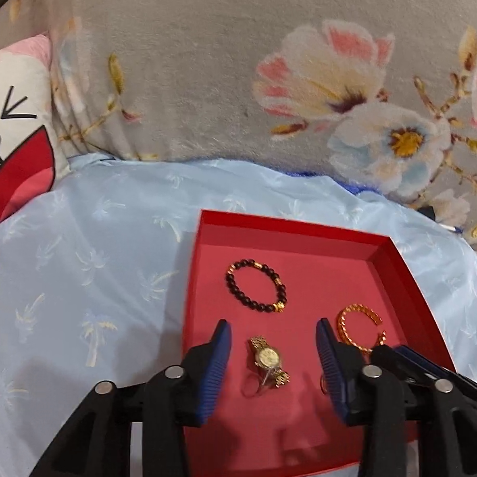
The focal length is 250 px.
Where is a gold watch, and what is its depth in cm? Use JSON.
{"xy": [266, 357], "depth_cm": 19.1}
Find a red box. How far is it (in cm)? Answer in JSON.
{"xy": [286, 432], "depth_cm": 16.1}
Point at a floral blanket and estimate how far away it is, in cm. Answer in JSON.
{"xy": [459, 108], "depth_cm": 25.9}
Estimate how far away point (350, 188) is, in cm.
42.2
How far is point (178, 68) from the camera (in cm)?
25.1
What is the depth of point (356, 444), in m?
0.159
